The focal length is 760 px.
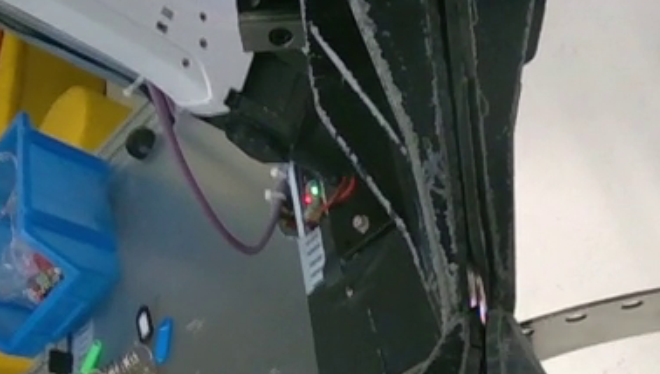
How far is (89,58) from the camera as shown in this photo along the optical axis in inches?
22.47

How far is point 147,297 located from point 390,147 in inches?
27.99

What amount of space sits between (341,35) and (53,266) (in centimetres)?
83.9

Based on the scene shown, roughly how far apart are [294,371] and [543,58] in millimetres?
320

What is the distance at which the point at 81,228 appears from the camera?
3.029 ft

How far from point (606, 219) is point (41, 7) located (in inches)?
14.26

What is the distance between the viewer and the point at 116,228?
0.965m

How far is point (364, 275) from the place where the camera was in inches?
23.75

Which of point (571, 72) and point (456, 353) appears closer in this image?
point (456, 353)

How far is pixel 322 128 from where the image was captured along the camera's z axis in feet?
2.102

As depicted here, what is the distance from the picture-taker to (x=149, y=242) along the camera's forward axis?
2.931ft

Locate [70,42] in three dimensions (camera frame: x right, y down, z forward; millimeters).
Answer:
(-171, -97, 570)

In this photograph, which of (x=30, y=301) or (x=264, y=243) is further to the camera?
(x=30, y=301)

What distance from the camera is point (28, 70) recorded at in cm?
298.2

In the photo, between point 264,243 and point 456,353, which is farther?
point 264,243

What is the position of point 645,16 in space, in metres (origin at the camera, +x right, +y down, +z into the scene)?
(0.214, -0.118, 0.490)

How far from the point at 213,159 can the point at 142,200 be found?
13.6 cm

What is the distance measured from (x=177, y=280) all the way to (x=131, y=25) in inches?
13.88

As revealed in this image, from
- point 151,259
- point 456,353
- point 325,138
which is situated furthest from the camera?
point 151,259

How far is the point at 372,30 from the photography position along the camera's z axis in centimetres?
14.5

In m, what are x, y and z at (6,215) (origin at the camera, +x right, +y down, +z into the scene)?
(-0.375, 0.037, 0.993)

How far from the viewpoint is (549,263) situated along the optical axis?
0.476 metres

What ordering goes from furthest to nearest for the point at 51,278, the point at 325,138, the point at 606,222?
the point at 51,278
the point at 325,138
the point at 606,222
